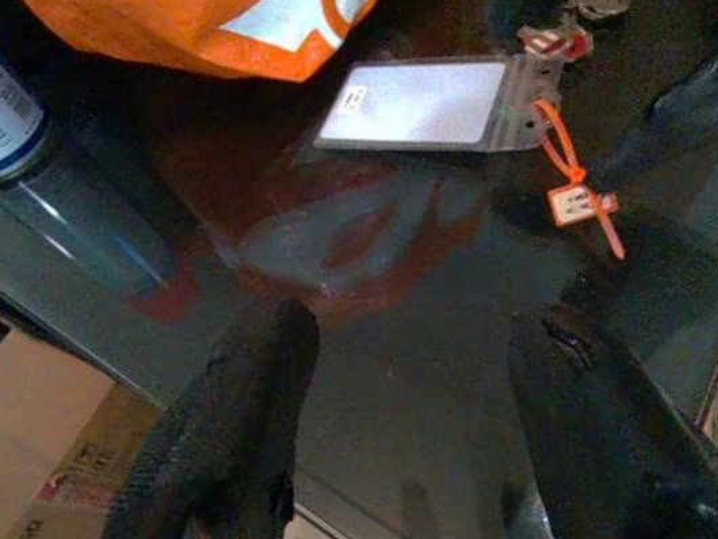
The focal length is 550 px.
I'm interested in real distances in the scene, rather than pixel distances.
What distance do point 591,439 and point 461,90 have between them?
0.22 meters

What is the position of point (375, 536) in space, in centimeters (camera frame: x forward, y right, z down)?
(18.2, 0.6, 8.9)

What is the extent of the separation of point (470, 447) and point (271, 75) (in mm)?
230

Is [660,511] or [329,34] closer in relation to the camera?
[660,511]

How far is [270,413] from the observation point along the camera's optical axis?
69 millimetres

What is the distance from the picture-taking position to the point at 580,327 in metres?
0.08

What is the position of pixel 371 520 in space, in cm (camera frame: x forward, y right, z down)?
(18.4, 0.4, 8.5)

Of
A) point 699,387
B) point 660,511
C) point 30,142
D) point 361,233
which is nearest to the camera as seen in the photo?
point 660,511

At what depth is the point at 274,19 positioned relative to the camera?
0.31m

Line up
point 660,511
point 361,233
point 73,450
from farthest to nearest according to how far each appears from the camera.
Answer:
point 73,450
point 361,233
point 660,511

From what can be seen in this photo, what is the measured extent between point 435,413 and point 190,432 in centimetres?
13.9

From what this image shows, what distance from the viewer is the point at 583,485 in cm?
7.2

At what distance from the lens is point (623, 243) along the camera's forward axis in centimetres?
19.7

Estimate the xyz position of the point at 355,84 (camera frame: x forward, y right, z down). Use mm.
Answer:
(293, -2, -98)

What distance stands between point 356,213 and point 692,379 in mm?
146

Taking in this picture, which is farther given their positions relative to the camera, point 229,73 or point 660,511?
point 229,73

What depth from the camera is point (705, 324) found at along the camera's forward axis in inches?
7.05

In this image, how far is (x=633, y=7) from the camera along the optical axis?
244 millimetres

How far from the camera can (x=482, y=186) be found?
0.761ft

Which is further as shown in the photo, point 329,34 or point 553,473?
point 329,34

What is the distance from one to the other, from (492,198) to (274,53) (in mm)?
164

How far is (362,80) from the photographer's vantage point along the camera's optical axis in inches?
11.52

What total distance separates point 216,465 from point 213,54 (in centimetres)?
29.5
